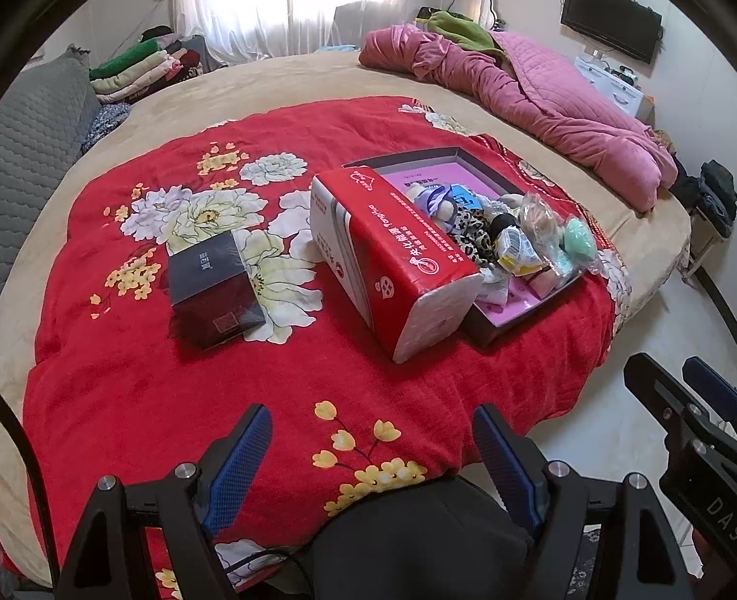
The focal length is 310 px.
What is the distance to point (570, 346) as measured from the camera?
283mm

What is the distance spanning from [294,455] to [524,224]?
1.013 feet

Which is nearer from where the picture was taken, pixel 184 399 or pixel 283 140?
pixel 184 399

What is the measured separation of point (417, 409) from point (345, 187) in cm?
20.5

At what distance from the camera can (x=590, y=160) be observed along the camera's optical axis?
544mm

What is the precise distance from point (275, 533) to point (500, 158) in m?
0.64

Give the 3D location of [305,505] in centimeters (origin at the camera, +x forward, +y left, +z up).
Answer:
(18.3, 4.8, -14.9)

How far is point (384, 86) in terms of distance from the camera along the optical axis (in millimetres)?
817

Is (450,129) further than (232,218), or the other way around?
(450,129)

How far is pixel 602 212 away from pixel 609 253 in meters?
0.15

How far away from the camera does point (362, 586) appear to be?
0.14 m

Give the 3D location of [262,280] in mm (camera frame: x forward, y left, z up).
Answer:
(315, 115, 22)

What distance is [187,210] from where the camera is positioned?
1.270 feet

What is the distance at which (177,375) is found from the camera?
0.792ft

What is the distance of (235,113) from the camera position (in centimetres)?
64.6

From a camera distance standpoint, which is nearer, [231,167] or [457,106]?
[231,167]

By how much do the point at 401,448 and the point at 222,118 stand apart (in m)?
0.83

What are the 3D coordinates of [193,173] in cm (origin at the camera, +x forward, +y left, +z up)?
(45.0, 31.3, 23.4)

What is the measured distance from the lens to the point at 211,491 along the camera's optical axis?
0.210 ft

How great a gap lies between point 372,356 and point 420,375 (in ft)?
0.15

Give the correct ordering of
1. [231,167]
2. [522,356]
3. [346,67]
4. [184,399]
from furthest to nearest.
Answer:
[346,67], [231,167], [522,356], [184,399]

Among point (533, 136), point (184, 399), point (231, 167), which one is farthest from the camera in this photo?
point (533, 136)

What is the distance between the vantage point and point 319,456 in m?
0.20
